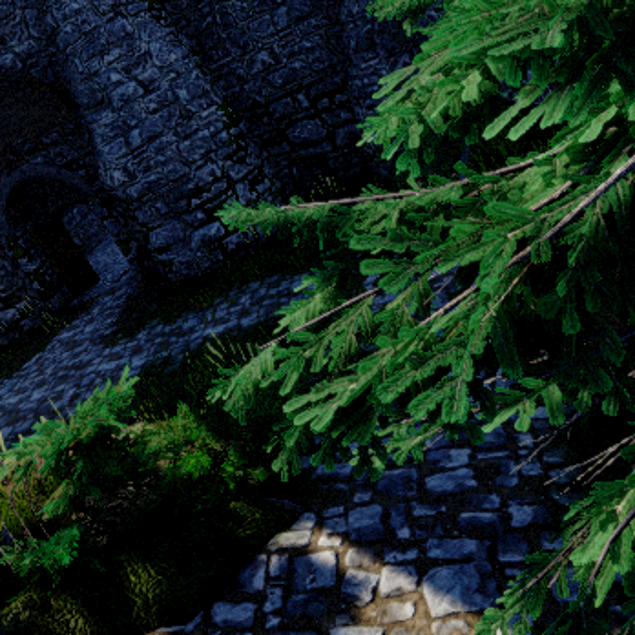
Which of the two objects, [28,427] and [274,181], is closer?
[28,427]

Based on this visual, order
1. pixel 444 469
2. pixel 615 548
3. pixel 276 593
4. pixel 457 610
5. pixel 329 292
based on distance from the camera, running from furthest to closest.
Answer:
1. pixel 444 469
2. pixel 276 593
3. pixel 457 610
4. pixel 329 292
5. pixel 615 548

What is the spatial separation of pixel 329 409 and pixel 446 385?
0.43 meters

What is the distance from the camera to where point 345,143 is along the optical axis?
16.7 meters

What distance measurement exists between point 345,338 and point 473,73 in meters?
1.17

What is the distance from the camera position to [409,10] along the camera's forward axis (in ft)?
12.4

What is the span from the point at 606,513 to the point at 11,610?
436 cm

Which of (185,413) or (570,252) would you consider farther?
(185,413)

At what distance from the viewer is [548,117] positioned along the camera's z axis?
3.88 ft

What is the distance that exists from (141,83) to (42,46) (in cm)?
297

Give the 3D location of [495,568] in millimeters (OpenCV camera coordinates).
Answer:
(1260, 1734, 4517)

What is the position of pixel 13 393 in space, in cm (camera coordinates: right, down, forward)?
(-748, 175, 1467)

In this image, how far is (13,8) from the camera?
13631mm

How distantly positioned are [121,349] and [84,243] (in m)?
10.9

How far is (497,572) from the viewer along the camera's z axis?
448 cm

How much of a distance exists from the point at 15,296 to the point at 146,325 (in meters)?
6.31

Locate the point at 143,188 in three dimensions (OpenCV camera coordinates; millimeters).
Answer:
(-4650, -3484, 15098)

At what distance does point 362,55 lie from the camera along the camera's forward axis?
14.0 meters

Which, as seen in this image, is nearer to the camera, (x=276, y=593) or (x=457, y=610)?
(x=457, y=610)

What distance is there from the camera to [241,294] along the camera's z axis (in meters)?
13.7

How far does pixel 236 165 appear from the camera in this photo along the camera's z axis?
15.3 m

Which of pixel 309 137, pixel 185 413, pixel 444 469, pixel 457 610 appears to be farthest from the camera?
pixel 309 137

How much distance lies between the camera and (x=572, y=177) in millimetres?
2443
